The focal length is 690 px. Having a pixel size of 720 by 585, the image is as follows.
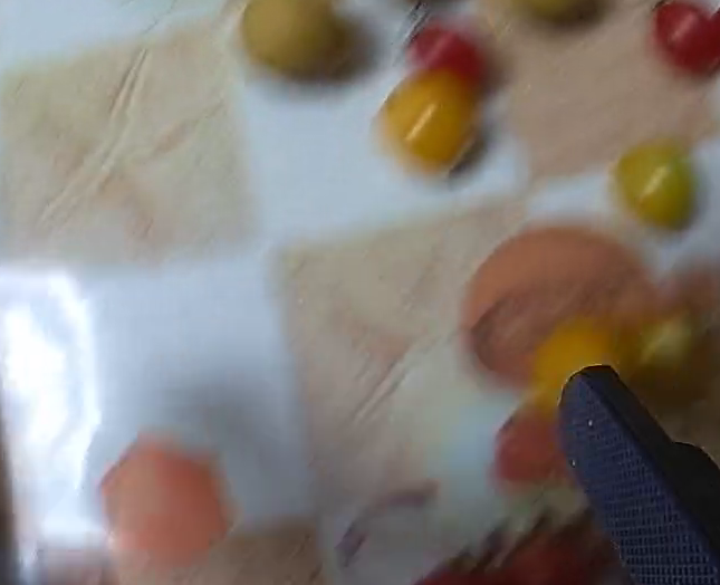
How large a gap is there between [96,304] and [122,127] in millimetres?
45

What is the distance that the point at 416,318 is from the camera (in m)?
0.158

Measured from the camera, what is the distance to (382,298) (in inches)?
6.21

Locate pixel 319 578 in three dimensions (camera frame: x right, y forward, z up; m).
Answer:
(-0.007, 0.148, -0.066)

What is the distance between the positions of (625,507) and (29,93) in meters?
0.166

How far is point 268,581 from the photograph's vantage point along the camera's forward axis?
147 millimetres

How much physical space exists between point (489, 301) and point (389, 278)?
0.024 meters

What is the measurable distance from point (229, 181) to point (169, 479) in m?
0.072

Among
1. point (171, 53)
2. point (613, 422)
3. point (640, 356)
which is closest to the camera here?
point (613, 422)

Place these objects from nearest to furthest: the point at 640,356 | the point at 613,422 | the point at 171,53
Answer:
1. the point at 613,422
2. the point at 640,356
3. the point at 171,53

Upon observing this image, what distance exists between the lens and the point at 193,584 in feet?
0.480

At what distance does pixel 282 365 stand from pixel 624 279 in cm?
8.4

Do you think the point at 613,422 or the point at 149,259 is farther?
the point at 149,259

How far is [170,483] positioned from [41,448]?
3.2 cm

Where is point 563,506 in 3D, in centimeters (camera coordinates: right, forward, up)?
(4.8, 15.3, -5.1)

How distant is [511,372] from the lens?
0.157 metres

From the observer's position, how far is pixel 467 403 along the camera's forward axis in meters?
0.155

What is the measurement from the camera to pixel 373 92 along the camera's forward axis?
165 millimetres

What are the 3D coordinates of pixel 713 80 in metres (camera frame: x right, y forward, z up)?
(0.102, 0.170, 0.054)

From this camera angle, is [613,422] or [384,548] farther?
[384,548]

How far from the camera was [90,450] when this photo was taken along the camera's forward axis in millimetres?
150

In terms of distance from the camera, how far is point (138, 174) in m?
0.159
